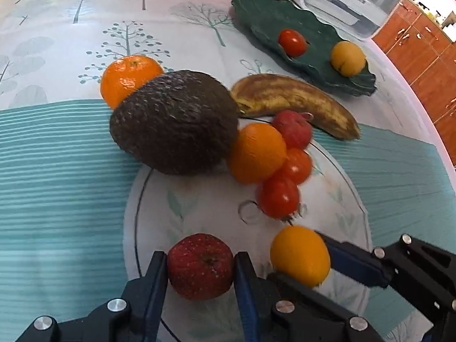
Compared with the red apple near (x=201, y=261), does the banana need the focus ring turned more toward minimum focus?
no

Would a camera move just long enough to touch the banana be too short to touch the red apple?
no

